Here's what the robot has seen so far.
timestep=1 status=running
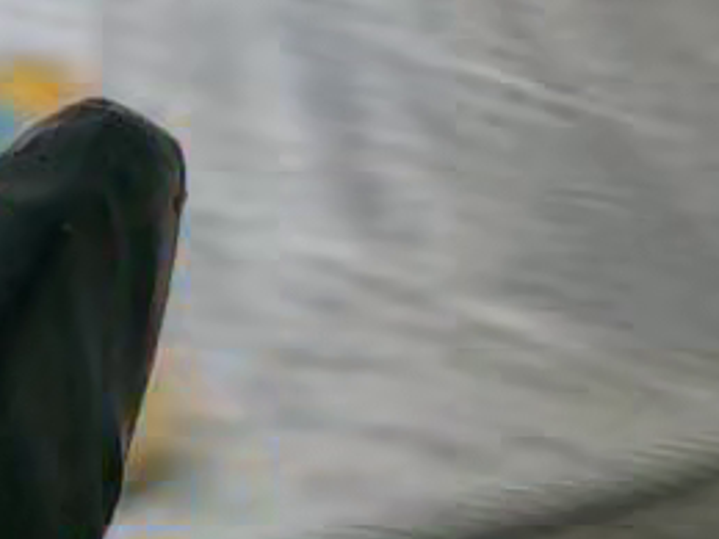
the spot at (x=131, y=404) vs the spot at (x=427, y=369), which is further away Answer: the spot at (x=427, y=369)
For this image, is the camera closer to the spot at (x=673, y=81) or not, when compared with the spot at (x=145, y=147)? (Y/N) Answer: N
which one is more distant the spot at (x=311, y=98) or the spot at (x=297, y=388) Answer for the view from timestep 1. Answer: the spot at (x=311, y=98)
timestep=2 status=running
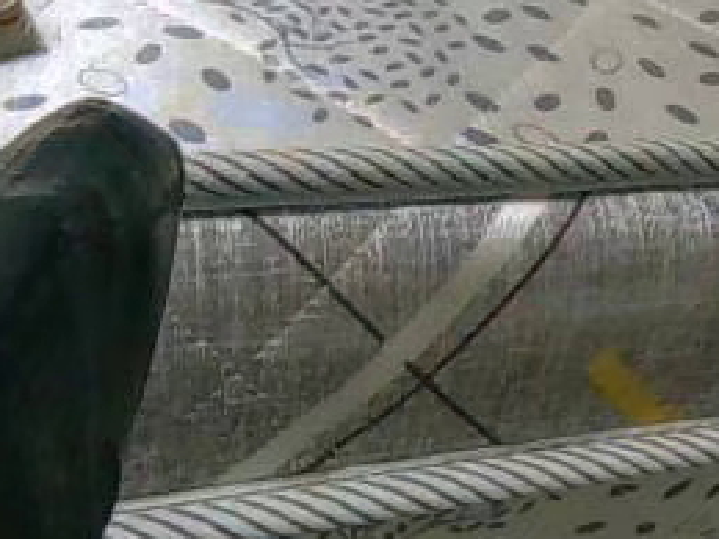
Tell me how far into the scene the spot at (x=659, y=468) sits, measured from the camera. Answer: 28.4 cm
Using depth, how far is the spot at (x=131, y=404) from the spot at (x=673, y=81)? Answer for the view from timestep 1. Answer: 31.8 cm
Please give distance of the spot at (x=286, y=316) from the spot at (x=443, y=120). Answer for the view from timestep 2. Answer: 6.0 cm
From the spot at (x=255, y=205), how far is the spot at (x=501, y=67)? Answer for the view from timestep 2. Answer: 8.0 cm
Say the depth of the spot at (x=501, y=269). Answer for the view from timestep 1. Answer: 31.4 cm
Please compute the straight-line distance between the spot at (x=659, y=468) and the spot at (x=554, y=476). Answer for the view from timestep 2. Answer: 2.9 cm
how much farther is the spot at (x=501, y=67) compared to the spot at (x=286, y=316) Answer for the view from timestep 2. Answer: 4.0 cm
